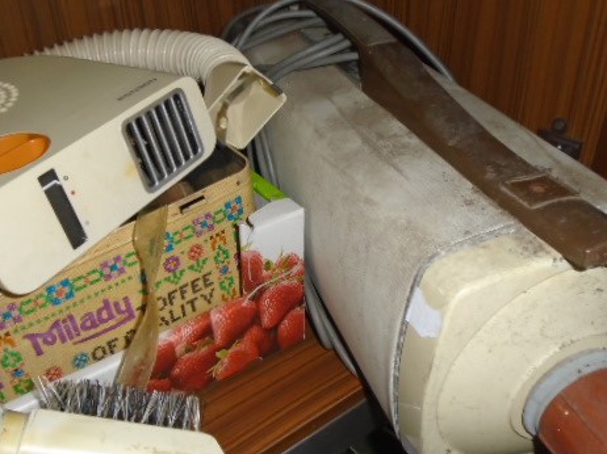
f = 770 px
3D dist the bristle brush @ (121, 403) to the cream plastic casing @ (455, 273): 229 mm
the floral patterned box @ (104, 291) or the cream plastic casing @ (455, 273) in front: the cream plastic casing
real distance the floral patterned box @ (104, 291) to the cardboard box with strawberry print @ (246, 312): 117 mm
